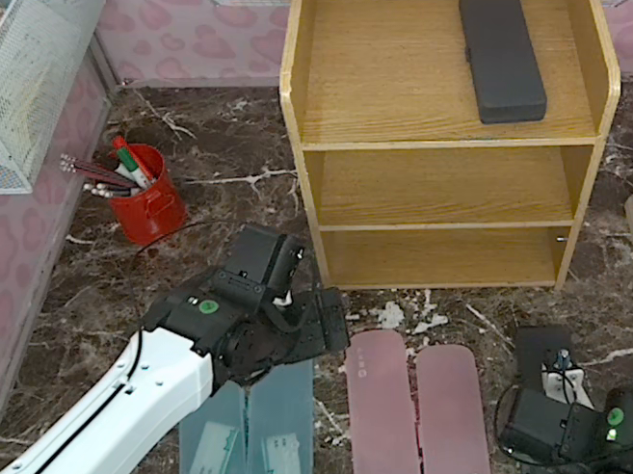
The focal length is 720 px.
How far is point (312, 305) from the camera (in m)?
0.752
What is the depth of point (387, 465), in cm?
82.8
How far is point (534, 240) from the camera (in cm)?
100.5
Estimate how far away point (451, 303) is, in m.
0.972
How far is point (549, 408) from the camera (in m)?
0.657
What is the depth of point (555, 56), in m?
0.811
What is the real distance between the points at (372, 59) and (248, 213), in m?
0.389
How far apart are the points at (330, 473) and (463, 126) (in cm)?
43.6
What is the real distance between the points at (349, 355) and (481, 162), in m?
0.294
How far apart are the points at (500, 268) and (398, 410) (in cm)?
23.5
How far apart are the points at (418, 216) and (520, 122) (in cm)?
18.9
